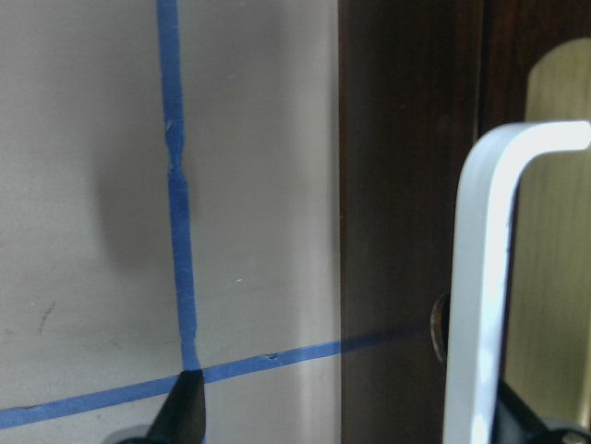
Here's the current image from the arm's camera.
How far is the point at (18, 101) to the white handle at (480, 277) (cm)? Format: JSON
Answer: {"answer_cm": 21.1}
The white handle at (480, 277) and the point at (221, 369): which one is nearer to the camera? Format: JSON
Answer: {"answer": "white handle at (480, 277)"}
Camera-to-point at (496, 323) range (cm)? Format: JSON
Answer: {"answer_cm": 13.0}
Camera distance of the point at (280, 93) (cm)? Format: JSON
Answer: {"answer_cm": 24.4}
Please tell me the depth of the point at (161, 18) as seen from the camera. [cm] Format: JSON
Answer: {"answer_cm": 21.4}
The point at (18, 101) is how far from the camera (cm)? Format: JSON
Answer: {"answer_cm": 19.9}
